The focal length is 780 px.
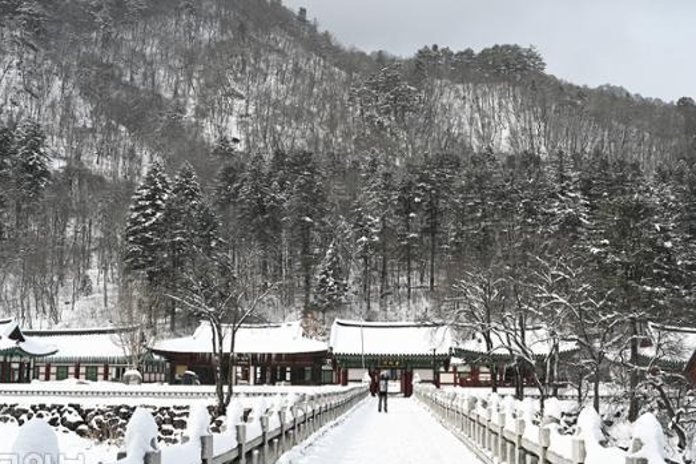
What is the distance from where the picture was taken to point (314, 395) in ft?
81.1

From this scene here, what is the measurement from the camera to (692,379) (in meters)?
49.8

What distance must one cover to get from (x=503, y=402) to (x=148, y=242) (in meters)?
65.0

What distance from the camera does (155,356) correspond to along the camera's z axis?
62506 millimetres

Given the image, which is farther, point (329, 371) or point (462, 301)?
point (329, 371)

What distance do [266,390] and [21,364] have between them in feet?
82.7

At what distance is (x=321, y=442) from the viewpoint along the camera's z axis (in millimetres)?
21144

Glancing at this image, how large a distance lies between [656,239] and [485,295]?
35.5ft

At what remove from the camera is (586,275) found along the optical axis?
44.4 meters

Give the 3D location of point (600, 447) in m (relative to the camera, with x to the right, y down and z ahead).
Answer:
(2.57, 2.19, 7.85)

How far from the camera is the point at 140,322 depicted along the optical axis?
6277 cm

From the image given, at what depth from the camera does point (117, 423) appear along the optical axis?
41329 millimetres

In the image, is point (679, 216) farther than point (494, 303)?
Yes

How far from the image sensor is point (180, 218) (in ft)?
262

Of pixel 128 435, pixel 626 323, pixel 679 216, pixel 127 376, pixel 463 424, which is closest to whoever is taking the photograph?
pixel 128 435

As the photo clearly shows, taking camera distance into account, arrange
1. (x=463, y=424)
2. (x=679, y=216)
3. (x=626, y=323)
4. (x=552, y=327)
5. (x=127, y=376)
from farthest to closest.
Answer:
(x=679, y=216)
(x=127, y=376)
(x=626, y=323)
(x=552, y=327)
(x=463, y=424)

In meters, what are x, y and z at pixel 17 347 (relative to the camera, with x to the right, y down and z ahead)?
(-24.39, 8.56, 58.07)

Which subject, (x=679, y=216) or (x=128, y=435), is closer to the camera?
(x=128, y=435)

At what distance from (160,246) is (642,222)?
48.8 meters

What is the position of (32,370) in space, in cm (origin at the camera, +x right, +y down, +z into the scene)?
(-2537, 1113, 6319)

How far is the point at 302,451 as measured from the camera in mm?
18094

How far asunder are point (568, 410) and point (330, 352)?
25.7m

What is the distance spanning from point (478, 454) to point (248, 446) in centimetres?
740
